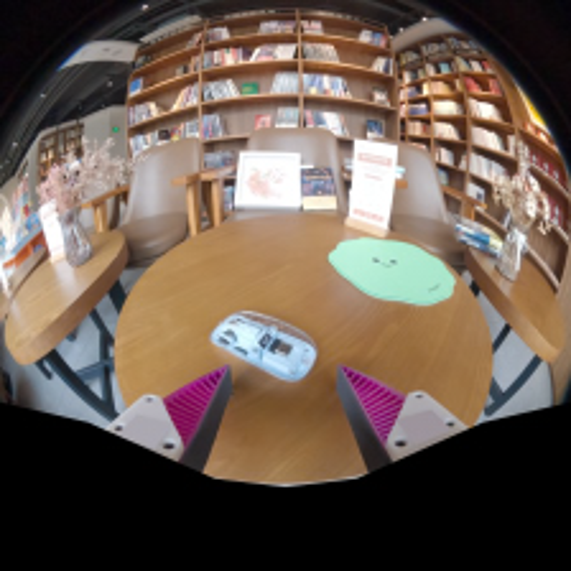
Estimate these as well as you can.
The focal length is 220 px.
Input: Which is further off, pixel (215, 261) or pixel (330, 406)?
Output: Pixel (215, 261)
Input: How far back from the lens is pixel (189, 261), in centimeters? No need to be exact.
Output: Approx. 39 cm
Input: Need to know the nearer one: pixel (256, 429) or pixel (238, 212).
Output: Pixel (256, 429)
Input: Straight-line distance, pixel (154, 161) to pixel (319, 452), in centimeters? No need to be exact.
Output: Approx. 138 cm
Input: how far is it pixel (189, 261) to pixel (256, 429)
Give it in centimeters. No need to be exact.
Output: Approx. 32 cm
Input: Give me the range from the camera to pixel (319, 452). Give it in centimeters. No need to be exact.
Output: Approx. 14 cm
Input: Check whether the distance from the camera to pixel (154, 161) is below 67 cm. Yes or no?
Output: No
